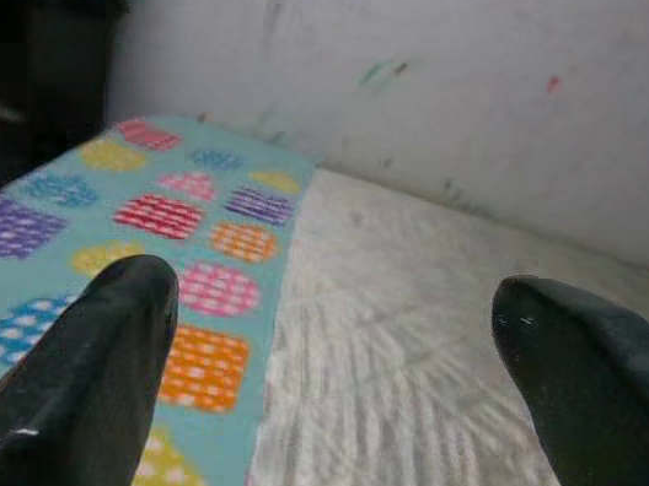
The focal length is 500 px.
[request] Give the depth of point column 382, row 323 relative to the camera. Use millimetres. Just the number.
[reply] 796
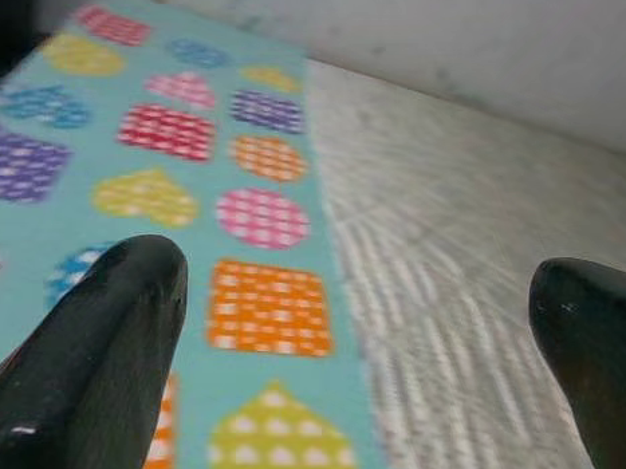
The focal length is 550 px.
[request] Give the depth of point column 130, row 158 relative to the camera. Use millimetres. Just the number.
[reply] 744
